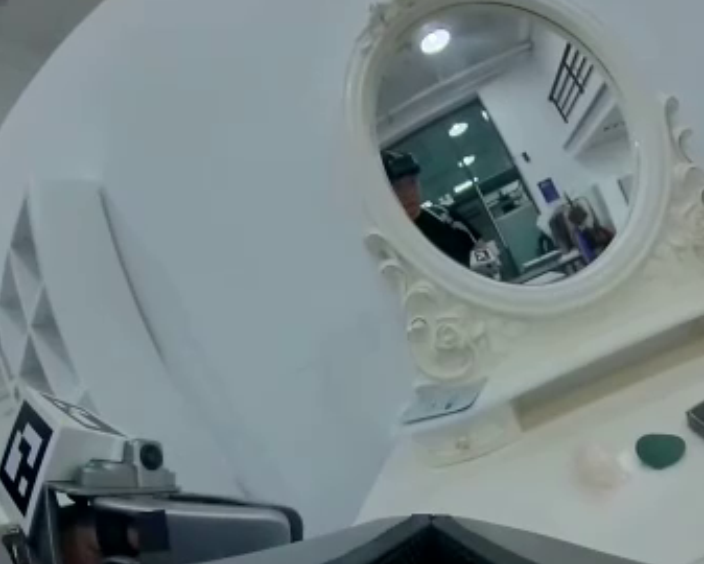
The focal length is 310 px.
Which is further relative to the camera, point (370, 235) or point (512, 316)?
point (370, 235)

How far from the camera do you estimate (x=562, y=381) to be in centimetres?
45.1

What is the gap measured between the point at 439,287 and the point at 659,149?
465 mm

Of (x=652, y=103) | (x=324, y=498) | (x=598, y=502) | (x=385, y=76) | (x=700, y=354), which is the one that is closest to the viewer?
(x=598, y=502)

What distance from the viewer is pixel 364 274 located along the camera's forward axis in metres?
0.640

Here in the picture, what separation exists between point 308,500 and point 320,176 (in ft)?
2.642

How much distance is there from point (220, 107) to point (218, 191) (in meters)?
0.212

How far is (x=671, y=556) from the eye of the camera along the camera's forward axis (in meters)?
0.098

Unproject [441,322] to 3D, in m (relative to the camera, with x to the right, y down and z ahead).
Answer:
(0.157, 0.070, 0.542)

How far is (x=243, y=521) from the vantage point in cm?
12.0

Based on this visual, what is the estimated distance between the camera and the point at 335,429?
69.6cm

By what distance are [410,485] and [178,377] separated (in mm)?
756

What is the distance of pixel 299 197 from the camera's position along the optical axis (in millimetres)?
693

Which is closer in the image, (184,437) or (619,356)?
(619,356)

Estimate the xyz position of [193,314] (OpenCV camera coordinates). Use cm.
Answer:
(-42.3, 7.2, 84.4)

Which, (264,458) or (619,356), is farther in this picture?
(264,458)

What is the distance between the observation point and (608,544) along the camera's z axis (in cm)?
15.0

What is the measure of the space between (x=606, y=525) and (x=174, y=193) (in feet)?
3.536

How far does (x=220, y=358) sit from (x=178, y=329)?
0.547ft

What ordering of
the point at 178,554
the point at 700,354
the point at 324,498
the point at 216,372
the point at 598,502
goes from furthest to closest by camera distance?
the point at 216,372
the point at 324,498
the point at 700,354
the point at 598,502
the point at 178,554

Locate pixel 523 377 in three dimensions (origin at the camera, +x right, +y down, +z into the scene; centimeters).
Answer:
(25.8, 13.9, 41.6)

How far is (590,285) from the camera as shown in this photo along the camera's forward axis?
0.432 metres

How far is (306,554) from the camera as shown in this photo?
64 millimetres
